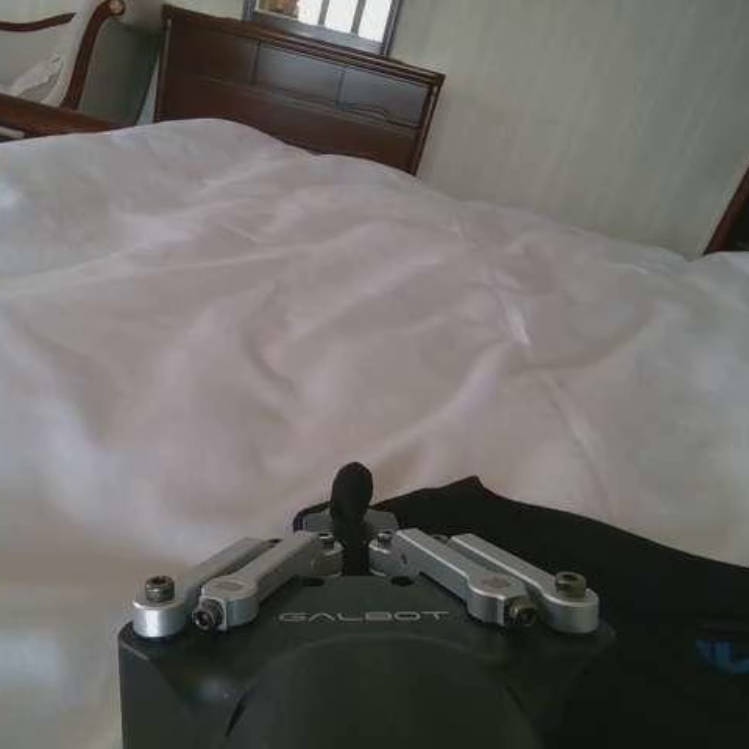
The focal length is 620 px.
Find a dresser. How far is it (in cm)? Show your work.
Position in the image: (325, 97)
Edge pixels: (163, 63), (430, 120)
Span in the image = √((430 - 163)² + (120 - 63)²) = 273 px
Real span ≈ 113.2 cm
Depth = focal length · real span / span in the image = 620 · 113.2 / 273 = 257.1 cm
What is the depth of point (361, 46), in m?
2.828
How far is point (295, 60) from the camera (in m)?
2.487
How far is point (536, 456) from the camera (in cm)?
28.6
